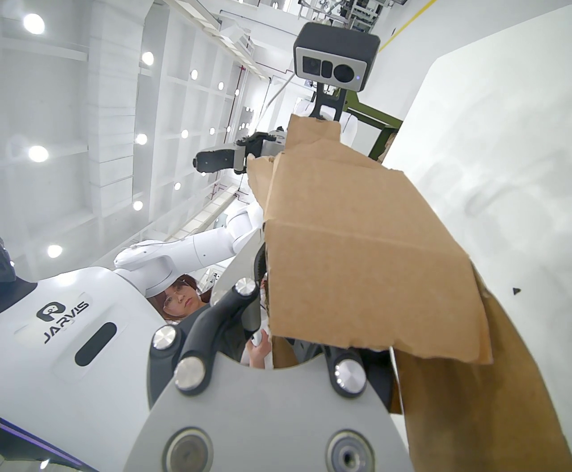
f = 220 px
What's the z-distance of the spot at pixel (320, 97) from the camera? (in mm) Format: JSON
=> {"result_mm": 235}
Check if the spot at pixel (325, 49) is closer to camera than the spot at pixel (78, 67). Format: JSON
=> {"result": true}
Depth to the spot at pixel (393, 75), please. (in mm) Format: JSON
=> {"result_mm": 2124}
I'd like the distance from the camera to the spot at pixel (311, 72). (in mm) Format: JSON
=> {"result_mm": 186}
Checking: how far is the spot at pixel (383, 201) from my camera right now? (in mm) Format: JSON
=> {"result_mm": 90}
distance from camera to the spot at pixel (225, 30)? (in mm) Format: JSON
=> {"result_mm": 4231}
